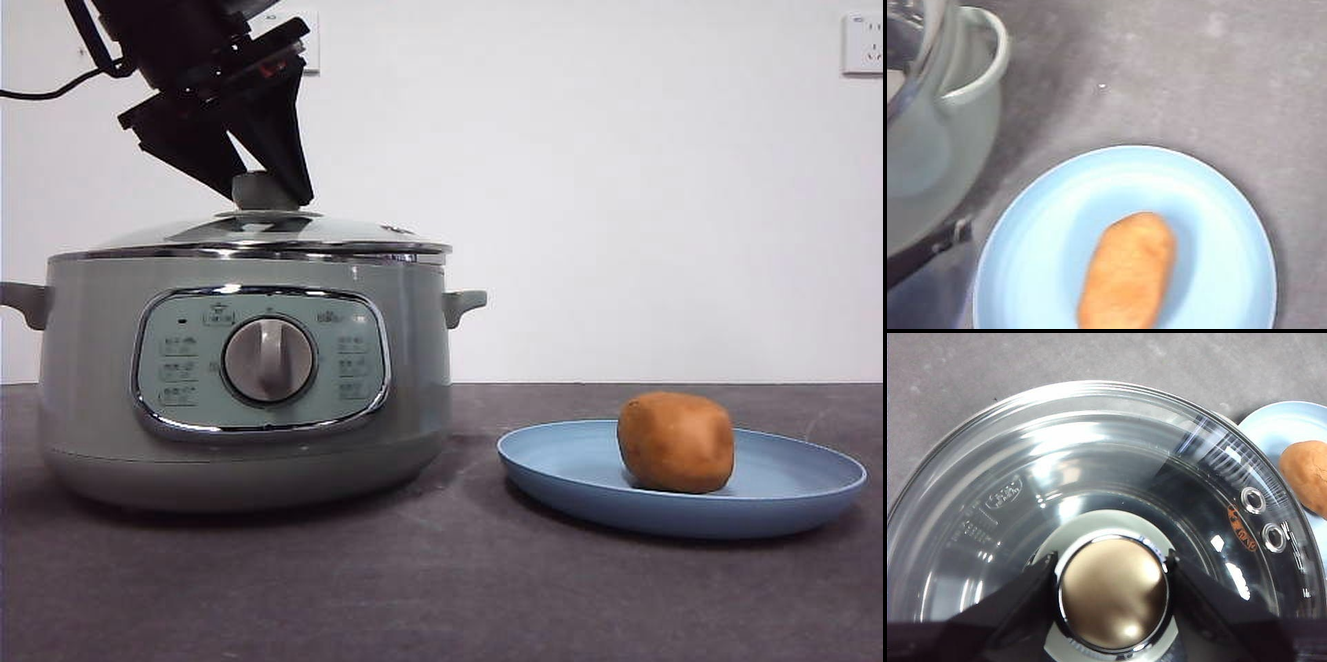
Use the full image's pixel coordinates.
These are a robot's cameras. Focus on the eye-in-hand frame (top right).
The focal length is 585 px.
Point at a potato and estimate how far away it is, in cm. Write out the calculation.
Pixel: (1126, 282)
Edge pixels: (1088, 270), (1165, 294)
Span in the image = sqrt((1165 - 1088)^2 + (294 - 270)^2) = 81 px
Physical span ≈ 5.0 cm
Distance from the camera = focal length * physical span / span in the image = 585 * 5.0 / 81 = 36.1 cm
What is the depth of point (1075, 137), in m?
0.471
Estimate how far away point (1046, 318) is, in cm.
39.8
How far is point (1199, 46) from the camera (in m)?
0.512
